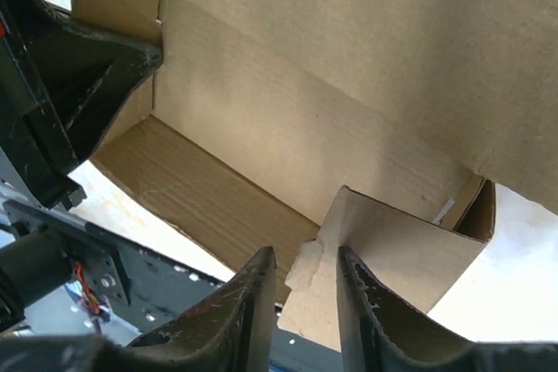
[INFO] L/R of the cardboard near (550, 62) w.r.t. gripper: right
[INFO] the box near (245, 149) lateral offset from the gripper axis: left: 1.4 inches
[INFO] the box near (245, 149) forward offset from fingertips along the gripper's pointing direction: 3.7 inches
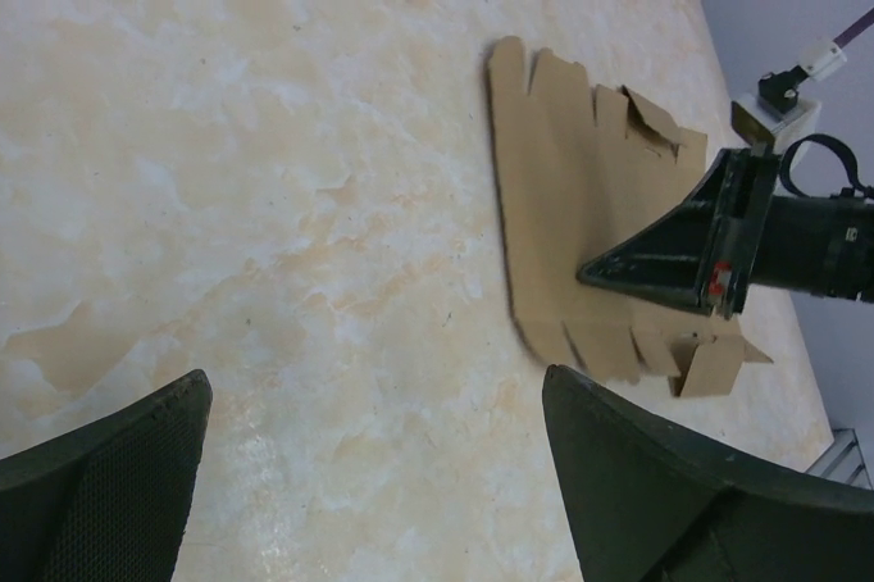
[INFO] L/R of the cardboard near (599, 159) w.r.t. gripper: right
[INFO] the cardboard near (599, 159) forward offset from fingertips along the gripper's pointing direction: 12.2 inches
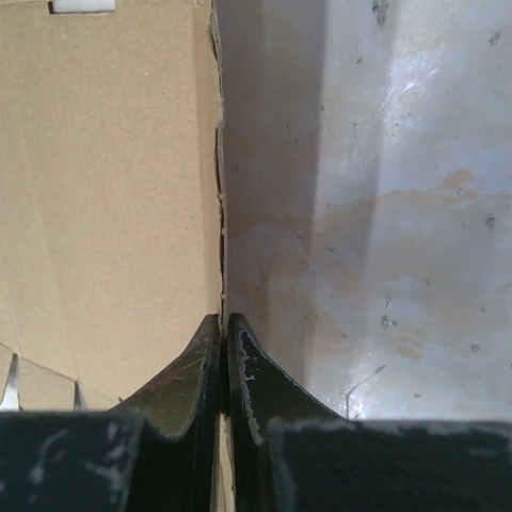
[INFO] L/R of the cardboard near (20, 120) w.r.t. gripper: left
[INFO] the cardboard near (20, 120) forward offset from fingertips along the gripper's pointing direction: 3.2 inches
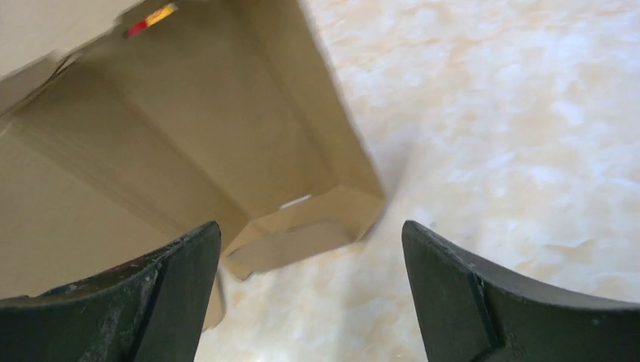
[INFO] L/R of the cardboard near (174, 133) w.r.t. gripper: left
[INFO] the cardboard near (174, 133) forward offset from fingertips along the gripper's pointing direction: 3.7 inches
